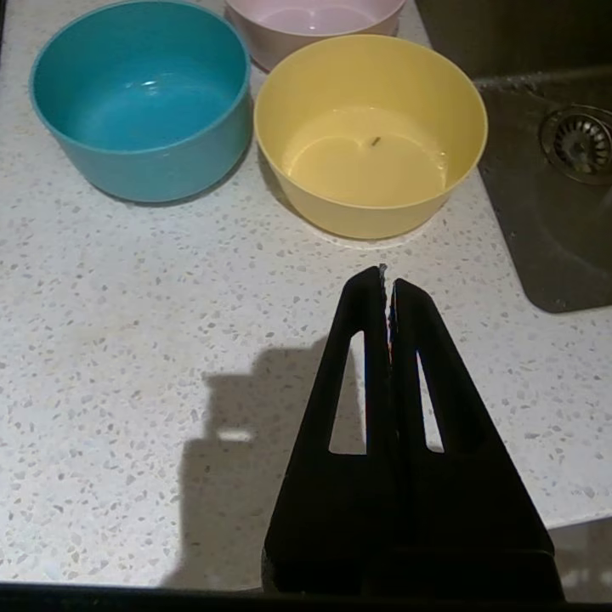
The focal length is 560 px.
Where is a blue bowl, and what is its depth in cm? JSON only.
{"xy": [143, 69], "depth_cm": 33.7}
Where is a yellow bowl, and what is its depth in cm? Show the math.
Position in the image: (370, 109)
Edge pixels: (296, 209), (430, 50)
Span in the image = √((430 - 296)² + (209 - 50)²) = 208 px
Actual span ≈ 11.9 cm
Depth = focal length × actual span / span in the image = 560 × 11.9 / 208 = 32.0 cm
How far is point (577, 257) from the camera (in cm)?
31.2
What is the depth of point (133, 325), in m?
0.290
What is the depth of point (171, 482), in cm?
25.4
